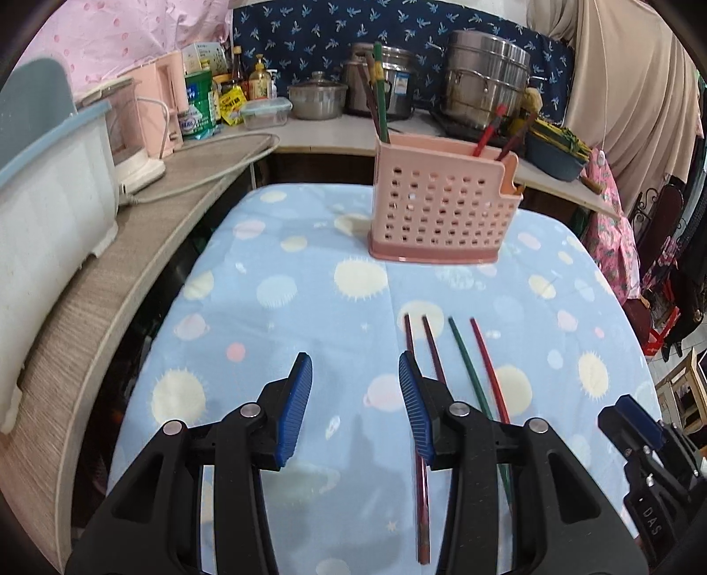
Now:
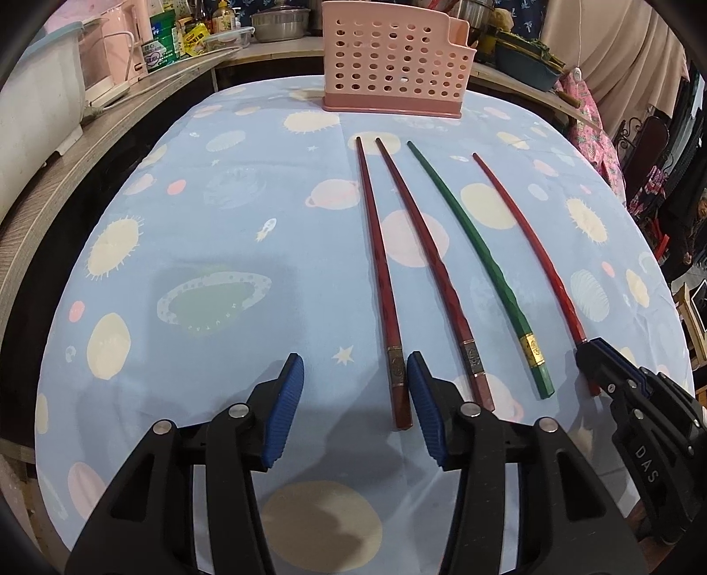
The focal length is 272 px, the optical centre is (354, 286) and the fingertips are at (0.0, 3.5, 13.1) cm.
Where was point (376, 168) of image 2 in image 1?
[422, 358]
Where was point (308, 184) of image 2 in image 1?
[364, 379]
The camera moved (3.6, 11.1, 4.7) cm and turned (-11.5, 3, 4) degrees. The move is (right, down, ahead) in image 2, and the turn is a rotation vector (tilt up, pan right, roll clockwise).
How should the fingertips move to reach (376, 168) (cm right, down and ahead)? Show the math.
Same point in image 1: (422, 358)
Lens distortion: too large to triangulate
Depth by eye ≈ 21.0 cm
Right of the camera ≈ 1.8 cm
Down from the camera ≈ -9.8 cm
From the fingertips = (right, down, depth) - fingertips = (1.8, -9.8, 21.0) - (0.0, 3.5, 13.1) = (1.8, -13.3, 7.9) cm
Is that point where the fingertips would close? no
